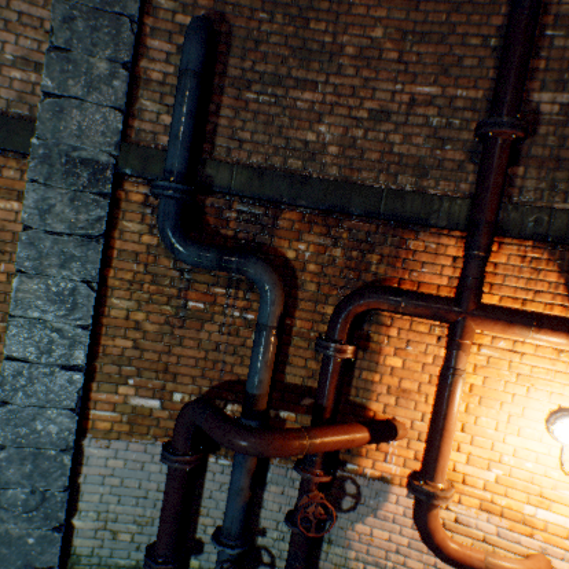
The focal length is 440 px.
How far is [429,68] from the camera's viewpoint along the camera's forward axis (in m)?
4.01

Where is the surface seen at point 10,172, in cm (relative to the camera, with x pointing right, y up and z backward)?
(-240, 98, -389)

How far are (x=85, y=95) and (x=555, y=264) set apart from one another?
4252 mm

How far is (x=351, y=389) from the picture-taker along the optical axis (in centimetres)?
418

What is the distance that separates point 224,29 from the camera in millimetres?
4117

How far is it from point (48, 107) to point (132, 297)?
176cm

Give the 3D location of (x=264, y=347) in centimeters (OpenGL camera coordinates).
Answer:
(-17, -56, -389)

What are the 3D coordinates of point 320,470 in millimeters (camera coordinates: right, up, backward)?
(328, -1669, -3899)

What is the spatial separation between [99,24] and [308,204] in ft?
7.66

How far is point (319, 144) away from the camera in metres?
4.17

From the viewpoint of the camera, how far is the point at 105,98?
12.6ft

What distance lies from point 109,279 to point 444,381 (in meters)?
3.13

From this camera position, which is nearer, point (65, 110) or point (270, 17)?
point (65, 110)

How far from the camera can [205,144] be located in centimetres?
416

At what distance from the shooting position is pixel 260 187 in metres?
4.09

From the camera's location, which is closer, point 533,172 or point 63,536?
point 533,172

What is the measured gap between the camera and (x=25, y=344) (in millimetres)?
3855

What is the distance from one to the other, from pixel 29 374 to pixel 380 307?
3.13m

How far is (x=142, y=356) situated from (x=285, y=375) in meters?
1.39

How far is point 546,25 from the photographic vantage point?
12.4 ft
